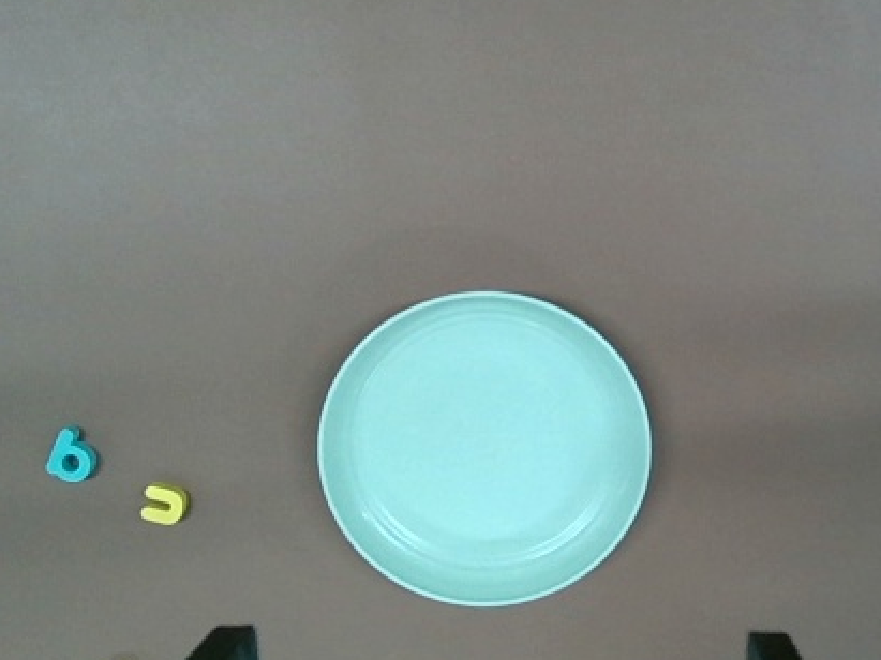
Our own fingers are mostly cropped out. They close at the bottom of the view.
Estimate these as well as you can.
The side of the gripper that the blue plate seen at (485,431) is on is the left.
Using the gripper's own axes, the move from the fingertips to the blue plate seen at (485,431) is 3.5 cm left, 3.3 cm down and 35.1 cm forward.
